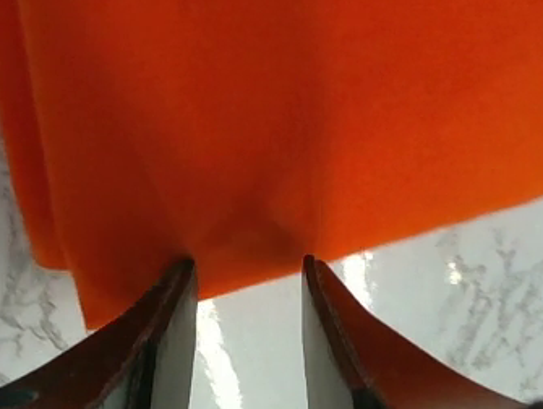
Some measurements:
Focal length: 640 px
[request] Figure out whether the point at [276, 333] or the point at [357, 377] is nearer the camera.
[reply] It's the point at [357, 377].
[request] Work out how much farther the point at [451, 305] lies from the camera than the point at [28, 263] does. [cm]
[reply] Estimated 10.5 cm.
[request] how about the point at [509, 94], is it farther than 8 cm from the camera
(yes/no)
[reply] Yes.
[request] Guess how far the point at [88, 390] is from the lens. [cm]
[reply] That's 7.6 cm.
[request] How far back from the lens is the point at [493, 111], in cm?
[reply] The depth is 18.2 cm.
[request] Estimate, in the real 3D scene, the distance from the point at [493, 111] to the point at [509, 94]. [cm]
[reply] About 0.7 cm, straight-line.
